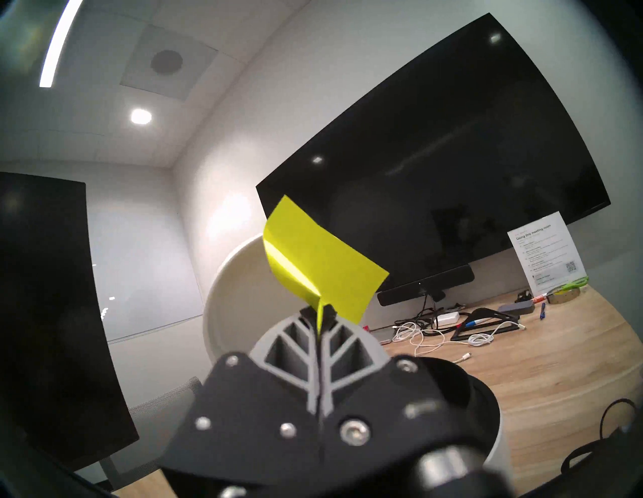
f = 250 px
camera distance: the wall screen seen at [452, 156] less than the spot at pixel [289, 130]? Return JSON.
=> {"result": true}
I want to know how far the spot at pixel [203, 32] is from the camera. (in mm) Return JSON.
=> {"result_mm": 1461}
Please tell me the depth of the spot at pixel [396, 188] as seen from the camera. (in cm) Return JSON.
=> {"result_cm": 114.1}
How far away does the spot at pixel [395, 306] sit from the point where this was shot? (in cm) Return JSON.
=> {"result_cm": 131.6}
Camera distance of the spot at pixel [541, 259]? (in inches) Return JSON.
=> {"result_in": 31.5}
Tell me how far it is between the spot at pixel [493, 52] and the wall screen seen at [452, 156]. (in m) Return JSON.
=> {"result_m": 0.502}
